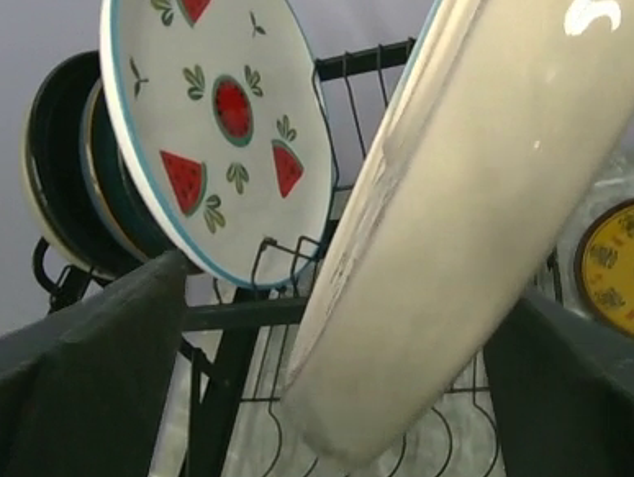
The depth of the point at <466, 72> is 6.9 centimeters.
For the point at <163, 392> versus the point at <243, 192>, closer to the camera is the point at <163, 392>.
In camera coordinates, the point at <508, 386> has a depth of 11.7 centimeters.
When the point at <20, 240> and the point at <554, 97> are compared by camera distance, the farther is the point at <20, 240>.
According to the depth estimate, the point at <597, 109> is 6.5 centimeters from the camera.
